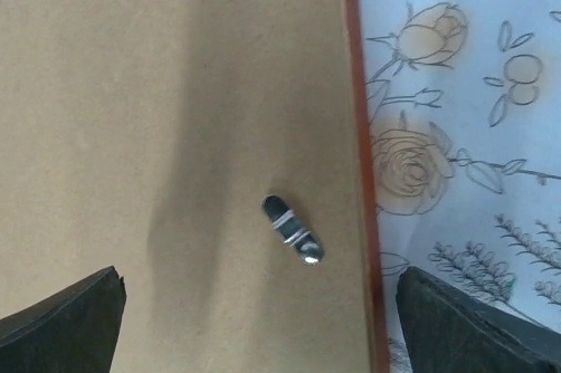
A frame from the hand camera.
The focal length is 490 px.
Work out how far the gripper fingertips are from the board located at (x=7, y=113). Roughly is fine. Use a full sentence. The distance from the fingertips to the board located at (x=7, y=113) is 13 centimeters.
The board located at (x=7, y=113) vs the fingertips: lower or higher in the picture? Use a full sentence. In the picture, the board located at (x=7, y=113) appears higher than the fingertips.
